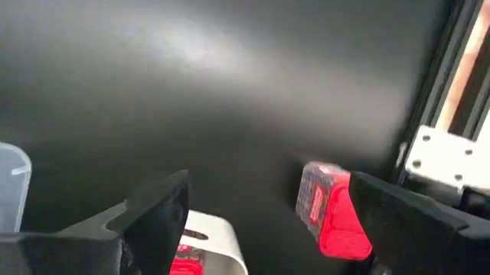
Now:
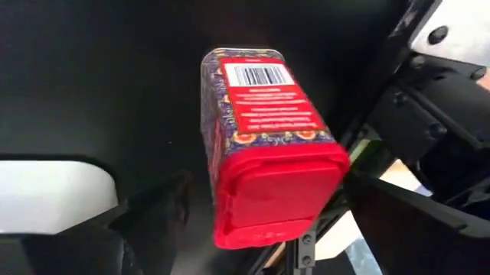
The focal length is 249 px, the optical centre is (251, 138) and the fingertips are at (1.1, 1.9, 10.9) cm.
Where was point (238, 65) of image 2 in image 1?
[323, 165]
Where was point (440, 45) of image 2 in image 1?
[419, 169]
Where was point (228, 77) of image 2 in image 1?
[320, 169]
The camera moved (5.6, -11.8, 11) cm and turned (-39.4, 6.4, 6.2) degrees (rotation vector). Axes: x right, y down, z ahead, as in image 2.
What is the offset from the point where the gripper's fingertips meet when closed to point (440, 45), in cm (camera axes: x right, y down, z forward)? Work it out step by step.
Match in image 1: (419, 169)
Lens distortion: small
Without the rotation = (419, 169) rotated by (39.4, -6.4, -6.2) degrees = (401, -36)
Shift in y = -36 - 45 = -81 px
Pixels from centre = -36 - 138 = -174 px
Depth = (focal length * move down - pixels from centre * move ahead) / shift = (249 * (-11.8) - (-174) * 11) / (-81) = (-2938.2 - (-1914)) / (-81) = -1024.2 / (-81) = 12.6 cm
Right of the camera ≈ 9.7 cm
Down from the camera ≈ -4.8 cm
Offset = (right, down, depth) - fingertips = (9.7, -4.8, 12.6) - (1.1, 1.9, 10.9) = (8.6, -6.7, 1.7) cm
If I closed now, would that point be between the fingertips? no
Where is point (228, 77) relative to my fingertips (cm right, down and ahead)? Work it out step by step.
Match in image 1: (320, 169)
Lens distortion: small
Without the rotation = (320, 169) rotated by (39.4, -6.4, -6.2) degrees = (292, -26)
Shift in y = -26 - 77 = -103 px
Pixels from centre = -26 - 138 = -164 px
Depth = (focal length * move down - pixels from centre * move ahead) / shift = (249 * (-11.8) - (-164) * 11) / (-103) = (-2938.2 - (-1804)) / (-103) = -1134.2 / (-103) = 11.0 cm
Right of the camera = (x - centre x) * depth / focal length = (228 - 251) * 11.0 / 249 = -1.0 cm
Down from the camera = (y - centre y) * depth / focal length = (77 - 138) * 11.0 / 249 = -2.7 cm
Offset = (right, down, depth) - fingertips = (-1.0, -2.7, 11.0) - (1.1, 1.9, 10.9) = (-2.1, -4.6, 0.1) cm
If I closed now, would that point be between the fingertips? no
